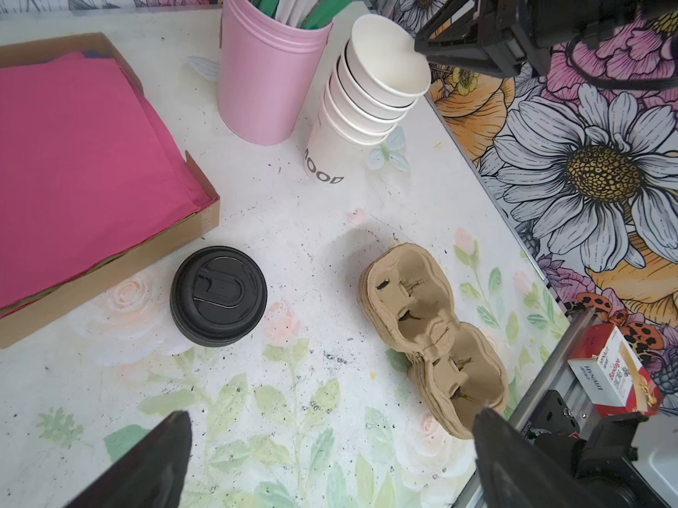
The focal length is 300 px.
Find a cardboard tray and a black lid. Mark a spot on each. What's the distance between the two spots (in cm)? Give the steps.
Cardboard tray: at (7, 58), depth: about 27.2 cm
Black lid: at (218, 296), depth: about 28.6 cm
Difference across the image: about 27.7 cm
Depth difference = 28.6 - 27.2 = 1.4 cm
Total distance = sqrt(difference across the image^2 + depth difference^2) = sqrt(27.7^2 + 1.4^2) = 27.7 cm
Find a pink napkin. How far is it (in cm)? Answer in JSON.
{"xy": [55, 177], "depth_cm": 26.4}
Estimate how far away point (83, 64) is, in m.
0.299
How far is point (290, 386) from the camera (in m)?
0.327
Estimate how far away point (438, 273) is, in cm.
36.6
